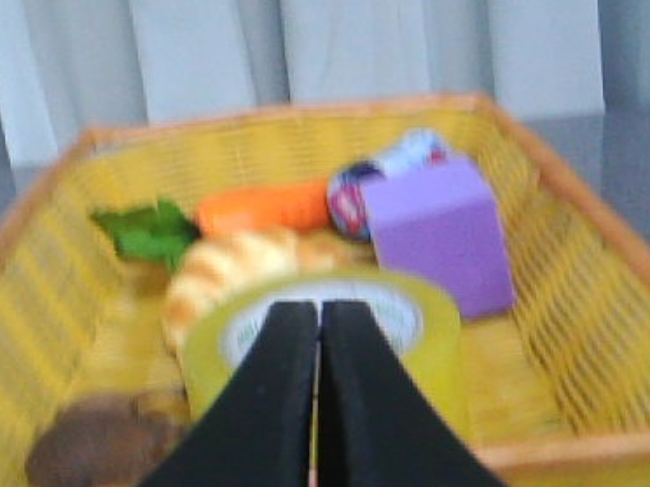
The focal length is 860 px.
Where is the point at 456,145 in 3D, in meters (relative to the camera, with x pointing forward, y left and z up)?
(0.578, -0.089, 0.066)

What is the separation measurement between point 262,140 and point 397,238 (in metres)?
0.206

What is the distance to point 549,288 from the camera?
40.5 cm

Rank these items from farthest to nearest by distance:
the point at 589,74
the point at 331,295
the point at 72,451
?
the point at 589,74 → the point at 331,295 → the point at 72,451

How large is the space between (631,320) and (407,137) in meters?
0.253

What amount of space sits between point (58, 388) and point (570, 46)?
1.706ft

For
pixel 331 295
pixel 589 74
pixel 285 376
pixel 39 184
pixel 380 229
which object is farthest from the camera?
pixel 589 74

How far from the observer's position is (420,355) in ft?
1.035

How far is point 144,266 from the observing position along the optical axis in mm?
517

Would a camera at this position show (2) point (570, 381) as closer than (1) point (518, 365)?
Yes

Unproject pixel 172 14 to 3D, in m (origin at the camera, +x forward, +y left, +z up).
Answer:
(0.707, 0.129, 0.192)

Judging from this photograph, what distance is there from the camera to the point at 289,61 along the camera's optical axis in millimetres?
731

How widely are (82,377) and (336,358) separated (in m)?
0.343

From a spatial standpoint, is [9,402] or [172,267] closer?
[9,402]

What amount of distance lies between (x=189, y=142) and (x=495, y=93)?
0.298 metres

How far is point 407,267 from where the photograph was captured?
1.367 feet

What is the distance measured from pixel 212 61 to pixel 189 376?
0.454 metres

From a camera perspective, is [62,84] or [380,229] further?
[62,84]

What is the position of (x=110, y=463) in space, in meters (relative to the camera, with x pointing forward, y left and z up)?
(0.309, 0.074, -0.076)

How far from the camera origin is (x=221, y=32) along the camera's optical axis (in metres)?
0.715

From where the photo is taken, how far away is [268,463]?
73mm

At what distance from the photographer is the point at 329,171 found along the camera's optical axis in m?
0.595

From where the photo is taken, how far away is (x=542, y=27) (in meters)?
0.715
